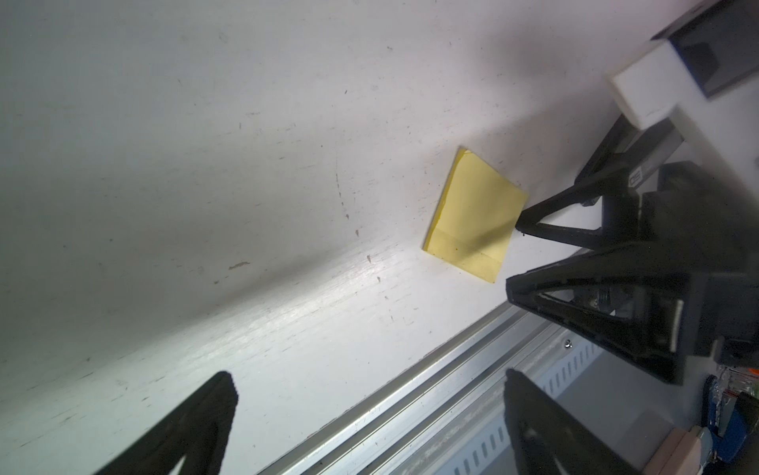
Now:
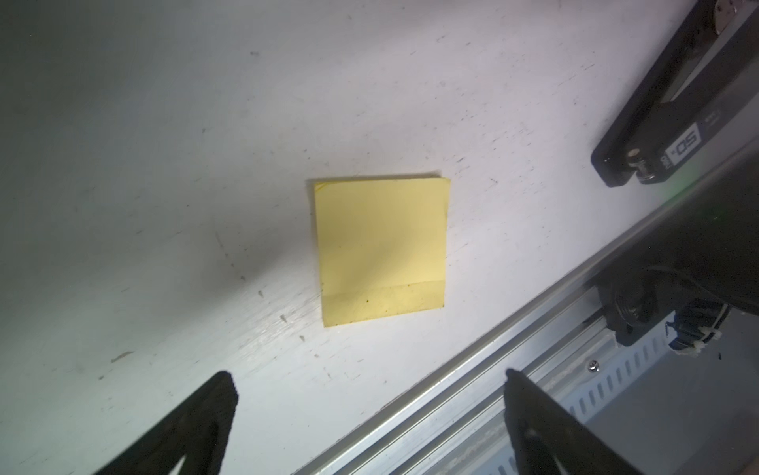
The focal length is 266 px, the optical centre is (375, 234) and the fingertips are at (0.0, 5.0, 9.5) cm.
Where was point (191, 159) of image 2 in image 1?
[332, 111]
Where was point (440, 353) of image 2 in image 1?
[471, 315]
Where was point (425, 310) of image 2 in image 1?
[482, 279]
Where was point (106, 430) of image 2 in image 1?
[205, 337]
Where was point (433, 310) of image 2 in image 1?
[486, 282]
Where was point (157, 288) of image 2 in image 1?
[283, 210]
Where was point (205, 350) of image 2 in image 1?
[305, 274]
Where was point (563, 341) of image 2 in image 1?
[547, 322]
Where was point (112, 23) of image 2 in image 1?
out of view
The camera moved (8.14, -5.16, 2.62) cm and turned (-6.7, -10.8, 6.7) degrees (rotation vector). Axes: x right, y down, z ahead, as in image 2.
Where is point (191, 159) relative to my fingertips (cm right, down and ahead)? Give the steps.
In image 1: (332, 111)
Lens distortion: small
Without the rotation = (332, 111) rotated by (6.7, 10.8, -6.7) degrees = (365, 77)
Disparity in x = 365 − 191 = 174 px
Pixels from centre = 365 − 375 = -10 px
Depth = (focal length × move right − pixels from centre × move ahead) ÷ disparity = (266 × 8.14 − (-10) × 2.62) ÷ 174 = (2165.24 − (-26.2)) ÷ 174 = 2191.44 ÷ 174 = 12.6 cm
Right of the camera ≈ -8.7 cm
Down from the camera ≈ -3.3 cm
From the fingertips = (right, down, depth) − fingertips = (-8.7, -3.3, 12.6) − (0.0, 5.0, 9.5) = (-8.7, -8.3, 3.1) cm
Between the fingers? no
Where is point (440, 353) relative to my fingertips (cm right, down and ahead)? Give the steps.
In image 1: (471, 315)
Lens distortion: small
Without the rotation = (471, 315) rotated by (6.7, 10.8, -6.7) degrees = (537, 273)
Disparity in x = 537 − 440 = 97 px
Pixels from centre = 537 − 375 = 162 px
Depth = (focal length × move right − pixels from centre × move ahead) ÷ disparity = (266 × 8.14 − 162 × 2.62) ÷ 97 = (2165.24 − 424.44) ÷ 97 = 1740.8 ÷ 97 = 17.9 cm
Right of the camera ≈ 4.4 cm
Down from the camera ≈ 7.5 cm
From the fingertips = (right, down, depth) − fingertips = (4.4, 7.5, 17.9) − (0.0, 5.0, 9.5) = (4.4, 2.5, 8.4) cm
Between the fingers? no
